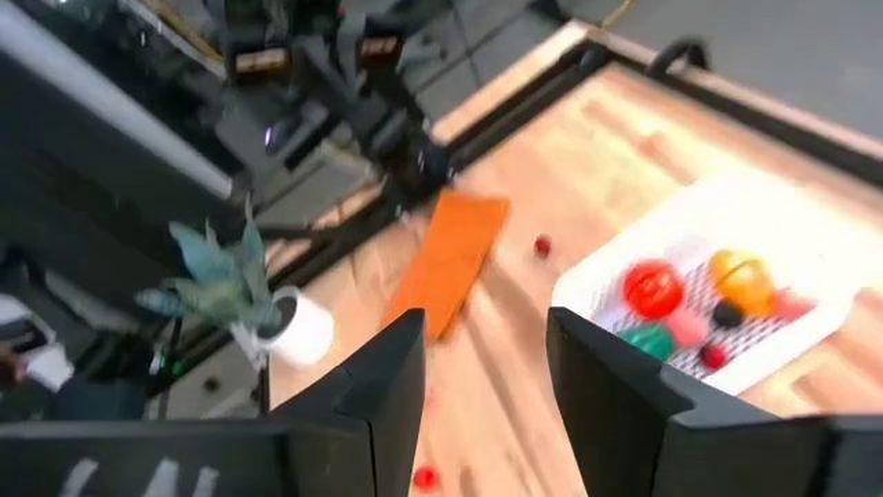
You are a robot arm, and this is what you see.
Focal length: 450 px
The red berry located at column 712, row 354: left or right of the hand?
Right
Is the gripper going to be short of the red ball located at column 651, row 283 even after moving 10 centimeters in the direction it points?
Yes
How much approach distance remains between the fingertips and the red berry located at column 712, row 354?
229 millimeters
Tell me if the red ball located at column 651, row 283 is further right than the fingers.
Yes
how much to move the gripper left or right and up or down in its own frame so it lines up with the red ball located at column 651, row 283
175 millimeters to the right, 119 millimeters down
